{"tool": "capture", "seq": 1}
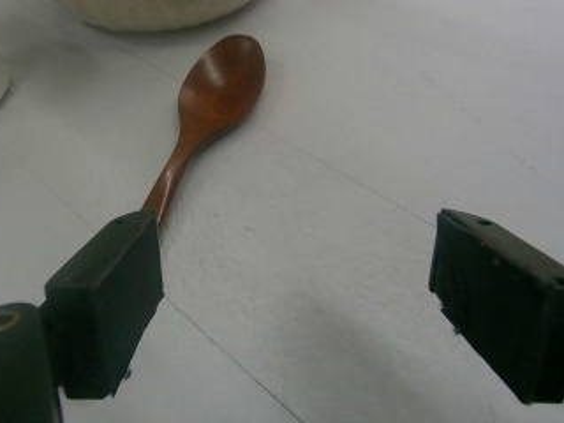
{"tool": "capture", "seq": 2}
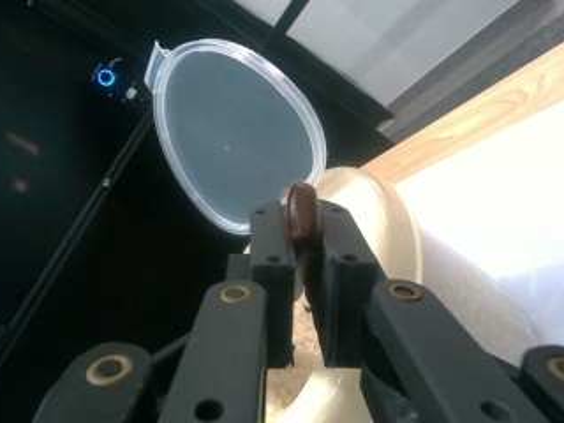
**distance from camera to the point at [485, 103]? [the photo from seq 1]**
20.5 centimeters

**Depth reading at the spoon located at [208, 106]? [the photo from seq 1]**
19.0 centimeters

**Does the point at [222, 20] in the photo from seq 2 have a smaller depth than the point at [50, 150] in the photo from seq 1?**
no

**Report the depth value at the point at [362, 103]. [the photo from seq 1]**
20.5 centimeters

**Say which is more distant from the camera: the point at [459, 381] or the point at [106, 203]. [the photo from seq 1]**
the point at [106, 203]

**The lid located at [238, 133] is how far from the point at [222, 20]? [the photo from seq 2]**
126.3 centimeters

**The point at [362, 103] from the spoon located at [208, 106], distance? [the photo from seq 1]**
8.1 centimeters

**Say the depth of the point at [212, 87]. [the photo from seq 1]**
19.5 centimeters

